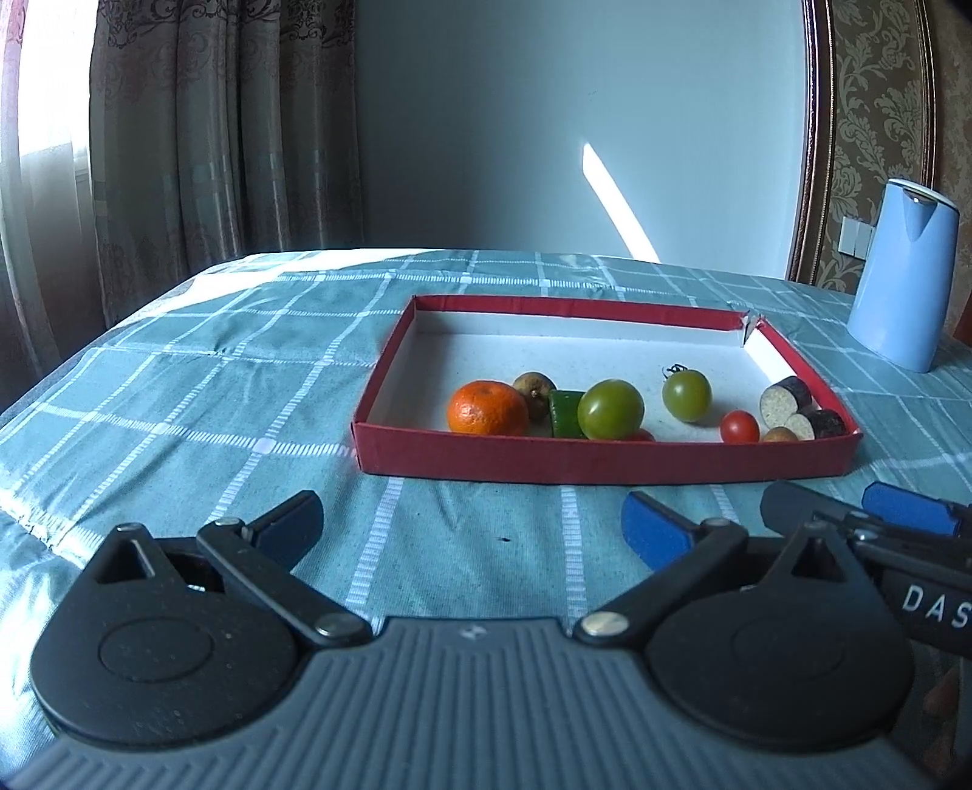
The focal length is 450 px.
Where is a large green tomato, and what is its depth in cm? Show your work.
Pixel: (612, 407)
Opposite edges: (611, 379), (611, 439)
Apparent size = 439 − 379 = 60 px
Actual size ≈ 3.1 cm
Distance = focal length × actual size ÷ apparent size = 450 × 3.1 ÷ 60 = 23.2 cm
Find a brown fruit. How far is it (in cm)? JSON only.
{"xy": [531, 385], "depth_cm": 26.7}
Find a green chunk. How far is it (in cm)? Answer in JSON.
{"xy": [565, 401], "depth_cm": 24.3}
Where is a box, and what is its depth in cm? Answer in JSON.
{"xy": [447, 341], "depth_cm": 37.6}
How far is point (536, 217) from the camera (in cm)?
115.1
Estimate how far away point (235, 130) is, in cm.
79.7
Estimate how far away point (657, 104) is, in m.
0.891
